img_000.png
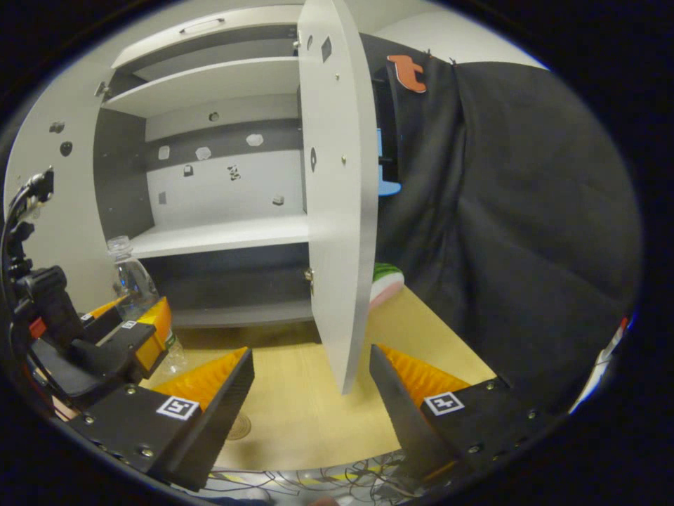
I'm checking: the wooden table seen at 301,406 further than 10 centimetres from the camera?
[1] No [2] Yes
2
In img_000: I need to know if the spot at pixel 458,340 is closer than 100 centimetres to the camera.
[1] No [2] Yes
2
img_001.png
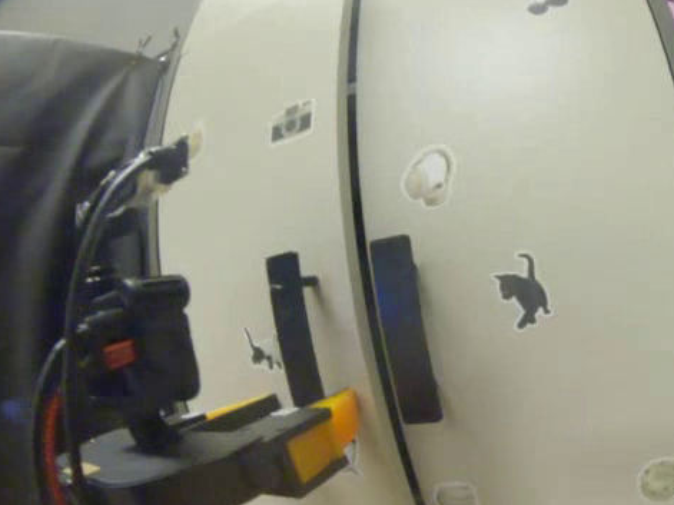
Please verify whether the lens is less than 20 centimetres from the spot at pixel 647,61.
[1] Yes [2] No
2
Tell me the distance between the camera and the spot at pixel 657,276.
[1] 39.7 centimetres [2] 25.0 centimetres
2
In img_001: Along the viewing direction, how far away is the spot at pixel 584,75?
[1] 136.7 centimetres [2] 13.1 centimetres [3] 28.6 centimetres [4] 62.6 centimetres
3
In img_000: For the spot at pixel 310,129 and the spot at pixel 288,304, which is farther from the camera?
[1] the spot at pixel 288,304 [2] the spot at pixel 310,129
1
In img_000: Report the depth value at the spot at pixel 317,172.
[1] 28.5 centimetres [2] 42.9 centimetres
1
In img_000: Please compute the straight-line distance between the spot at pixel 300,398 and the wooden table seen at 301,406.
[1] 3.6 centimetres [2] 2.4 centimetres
2
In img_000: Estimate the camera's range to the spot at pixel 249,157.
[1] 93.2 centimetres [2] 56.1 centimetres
2
